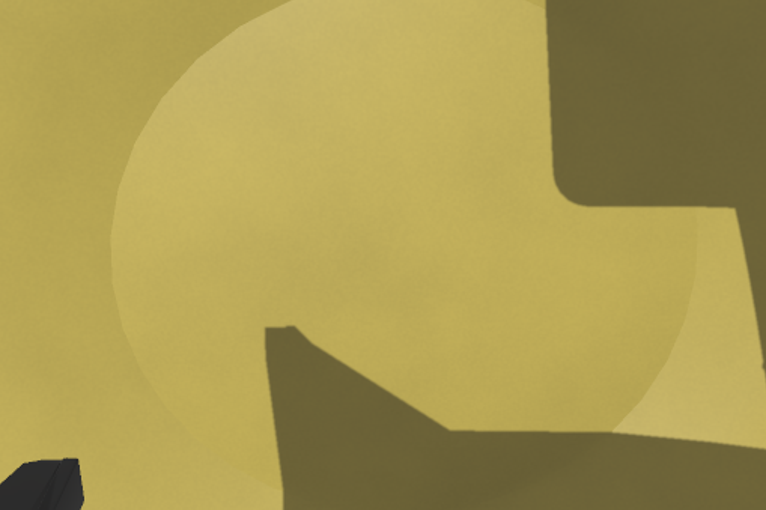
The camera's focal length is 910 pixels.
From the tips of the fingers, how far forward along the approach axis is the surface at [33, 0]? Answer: 0.065 m.
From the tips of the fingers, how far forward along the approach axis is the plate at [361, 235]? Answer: 0.075 m.
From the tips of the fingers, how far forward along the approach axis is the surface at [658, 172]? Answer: 0.077 m.
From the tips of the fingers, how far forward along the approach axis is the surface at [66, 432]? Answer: 0.066 m.
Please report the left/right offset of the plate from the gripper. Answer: Left 0.011 m.
